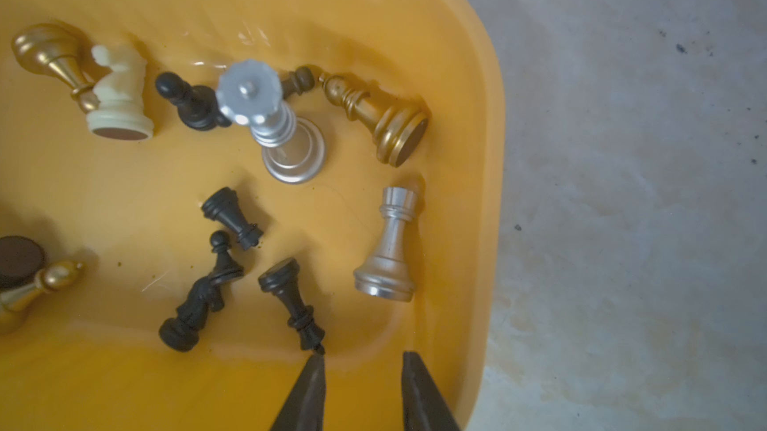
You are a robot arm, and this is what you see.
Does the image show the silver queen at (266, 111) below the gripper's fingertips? No
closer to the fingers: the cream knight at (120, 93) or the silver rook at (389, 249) The silver rook
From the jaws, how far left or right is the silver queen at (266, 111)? 0.030 m left
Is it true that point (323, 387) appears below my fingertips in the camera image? Yes
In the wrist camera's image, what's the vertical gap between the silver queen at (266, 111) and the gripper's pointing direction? 0.067 m up
